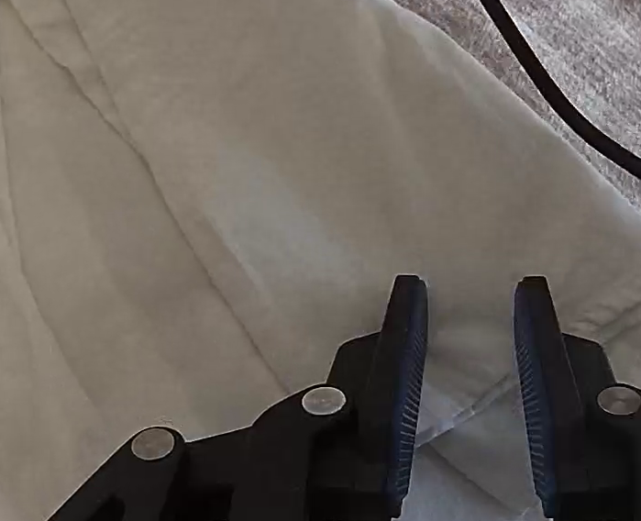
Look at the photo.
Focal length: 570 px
point 7,145 distance from viewpoint - 15.2 centimeters
point 602,31 rearward offset from point 279,166 - 4.6 centimeters
point 525,196 distance to camera - 12.4 centimeters
point 485,292 camera range - 12.1 centimeters
point 333,206 distance from lens - 13.5 centimeters
point 332,145 distance to camera - 13.8 centimeters
distance point 332,145 to point 333,206 - 1.6 centimeters
